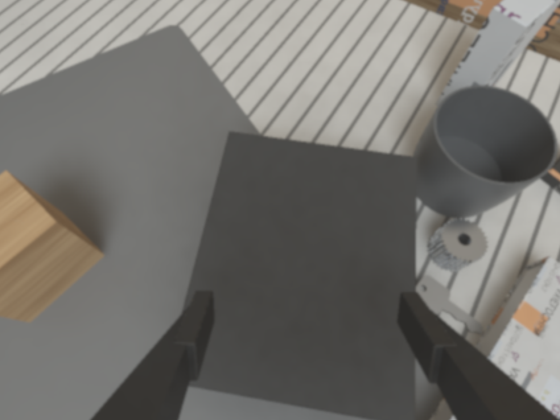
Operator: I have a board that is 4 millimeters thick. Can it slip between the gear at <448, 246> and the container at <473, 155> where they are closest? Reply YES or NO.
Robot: YES.
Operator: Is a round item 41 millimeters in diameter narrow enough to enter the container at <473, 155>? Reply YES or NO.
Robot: YES.
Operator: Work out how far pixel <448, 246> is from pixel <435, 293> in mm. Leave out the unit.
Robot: 30
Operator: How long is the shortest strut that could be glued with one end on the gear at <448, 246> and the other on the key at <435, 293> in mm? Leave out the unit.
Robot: 9
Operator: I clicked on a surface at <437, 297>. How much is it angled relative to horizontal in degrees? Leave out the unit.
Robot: 0
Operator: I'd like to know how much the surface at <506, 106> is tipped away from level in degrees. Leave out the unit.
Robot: 89
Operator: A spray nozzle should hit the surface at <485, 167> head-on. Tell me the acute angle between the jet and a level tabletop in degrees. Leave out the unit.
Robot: 90
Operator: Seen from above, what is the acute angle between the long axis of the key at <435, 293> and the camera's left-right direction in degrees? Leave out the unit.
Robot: 40
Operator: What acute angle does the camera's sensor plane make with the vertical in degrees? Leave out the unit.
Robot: 66
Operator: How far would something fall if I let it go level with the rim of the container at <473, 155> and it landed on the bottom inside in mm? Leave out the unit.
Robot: 44
